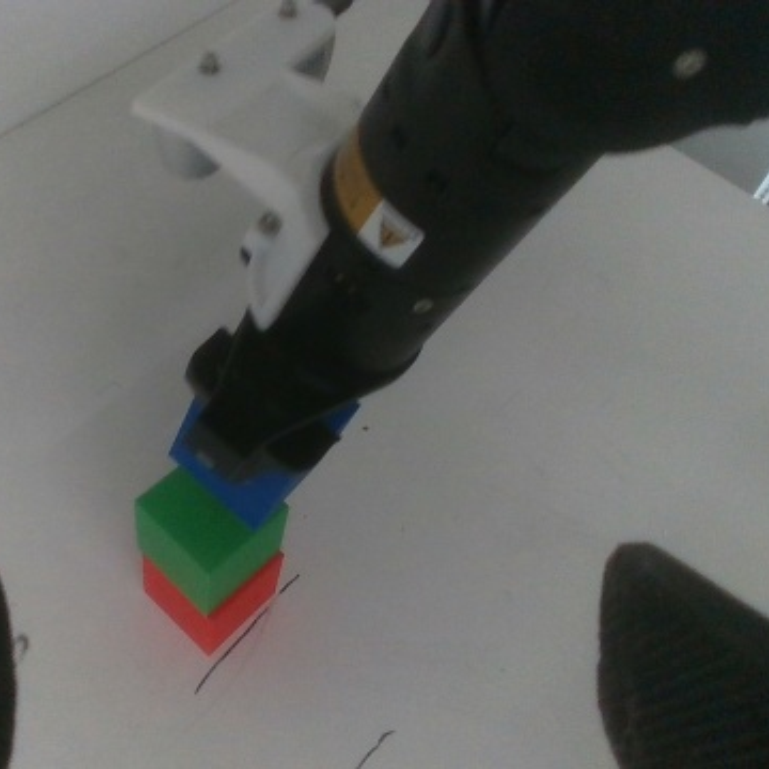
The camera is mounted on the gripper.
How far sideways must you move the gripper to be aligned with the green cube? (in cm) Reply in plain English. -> It's 4 centimeters left.
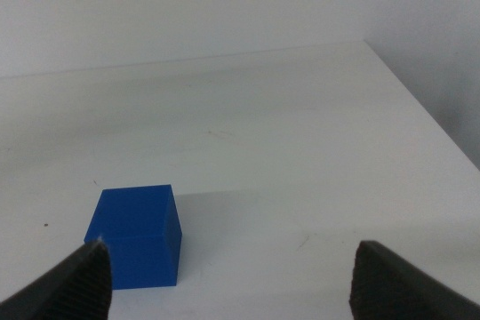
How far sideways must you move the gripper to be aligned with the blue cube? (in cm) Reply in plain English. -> It's 5 centimeters left.
